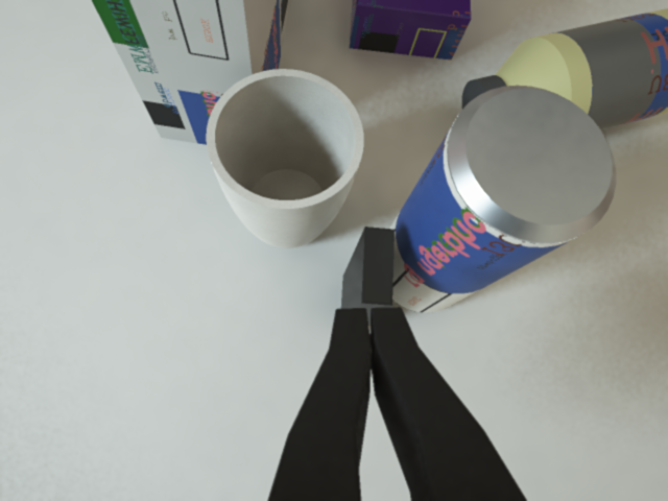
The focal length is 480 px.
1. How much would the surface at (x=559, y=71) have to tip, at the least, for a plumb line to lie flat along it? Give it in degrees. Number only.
54
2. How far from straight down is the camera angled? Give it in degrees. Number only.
17
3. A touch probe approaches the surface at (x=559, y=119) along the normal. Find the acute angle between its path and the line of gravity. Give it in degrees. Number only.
0
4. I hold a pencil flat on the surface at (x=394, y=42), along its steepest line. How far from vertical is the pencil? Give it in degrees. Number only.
0
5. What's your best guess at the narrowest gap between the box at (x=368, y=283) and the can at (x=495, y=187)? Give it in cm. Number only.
0.7
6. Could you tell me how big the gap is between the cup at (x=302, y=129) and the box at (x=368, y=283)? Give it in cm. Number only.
1.9
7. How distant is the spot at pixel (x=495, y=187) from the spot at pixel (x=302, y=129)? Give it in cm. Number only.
13.0
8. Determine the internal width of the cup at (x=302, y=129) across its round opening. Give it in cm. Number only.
5.8
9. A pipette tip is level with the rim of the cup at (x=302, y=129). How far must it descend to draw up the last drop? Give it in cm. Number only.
7.5
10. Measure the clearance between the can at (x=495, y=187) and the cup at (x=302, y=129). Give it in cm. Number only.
2.4
